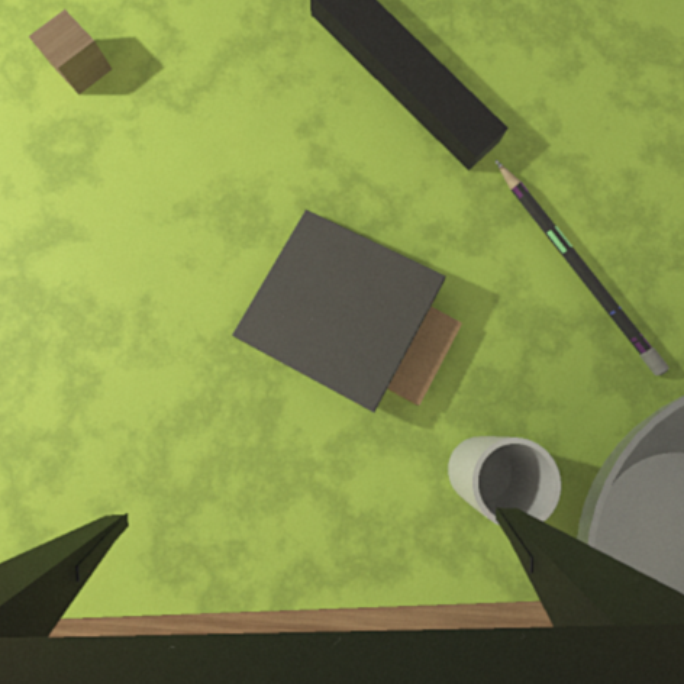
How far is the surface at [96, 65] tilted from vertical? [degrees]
Around 0°
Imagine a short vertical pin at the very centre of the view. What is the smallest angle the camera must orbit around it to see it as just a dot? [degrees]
Around 8°
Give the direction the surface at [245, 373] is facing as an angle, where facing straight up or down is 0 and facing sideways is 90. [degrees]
Around 0°
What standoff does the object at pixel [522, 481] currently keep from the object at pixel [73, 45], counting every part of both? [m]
Around 0.261 m
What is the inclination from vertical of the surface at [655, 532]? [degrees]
Around 90°
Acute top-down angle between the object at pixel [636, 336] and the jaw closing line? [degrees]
Around 55°
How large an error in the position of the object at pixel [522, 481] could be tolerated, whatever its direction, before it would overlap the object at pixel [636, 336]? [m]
Around 0.082 m
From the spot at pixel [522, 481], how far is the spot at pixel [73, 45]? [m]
Around 0.295 m
